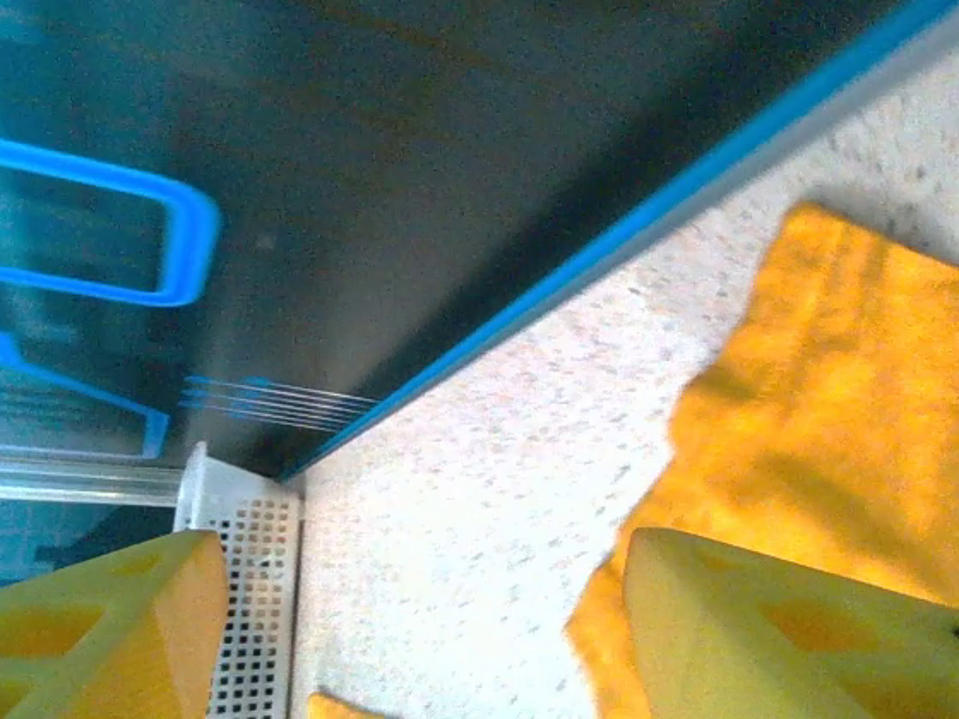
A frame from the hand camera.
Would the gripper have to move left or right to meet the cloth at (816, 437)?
right
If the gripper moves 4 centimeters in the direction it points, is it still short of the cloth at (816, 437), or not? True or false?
true
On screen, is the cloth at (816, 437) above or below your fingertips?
above
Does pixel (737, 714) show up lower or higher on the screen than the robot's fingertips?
lower
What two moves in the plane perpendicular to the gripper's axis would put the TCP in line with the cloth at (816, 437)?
right: 9.5 centimeters; down: 2.5 centimeters
